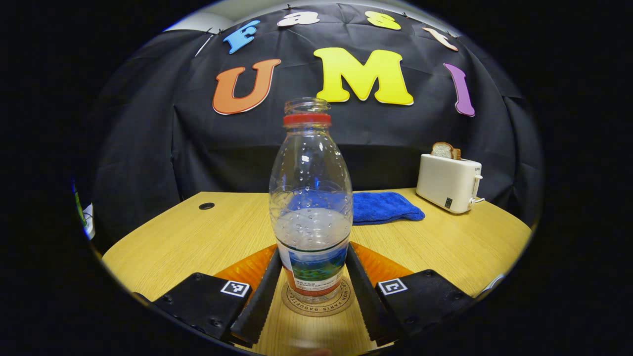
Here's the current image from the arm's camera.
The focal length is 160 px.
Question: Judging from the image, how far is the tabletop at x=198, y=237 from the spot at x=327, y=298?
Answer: It comes to 28.0cm.

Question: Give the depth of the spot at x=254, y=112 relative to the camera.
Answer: About 46.1cm.

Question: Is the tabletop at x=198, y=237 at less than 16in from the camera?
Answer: yes

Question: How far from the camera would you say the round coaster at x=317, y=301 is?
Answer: The depth is 11.9cm.

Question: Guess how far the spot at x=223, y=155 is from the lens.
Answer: About 50.4cm.

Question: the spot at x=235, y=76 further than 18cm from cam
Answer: yes

